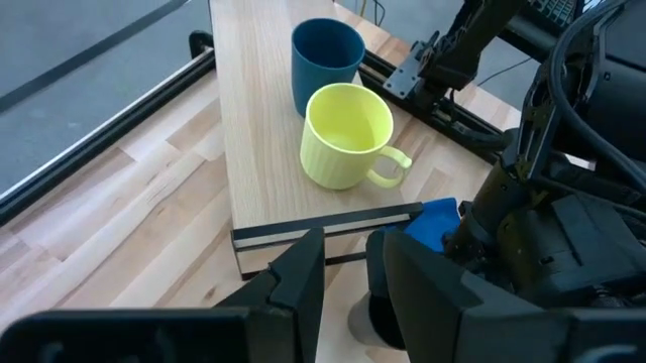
### If you index the photo as a matrix with rows counted from the top, does the dark blue cup sit in a later row than the yellow mug?
no

### If the picture were flipped upside down, would the dark blue cup be below the yellow mug?
yes

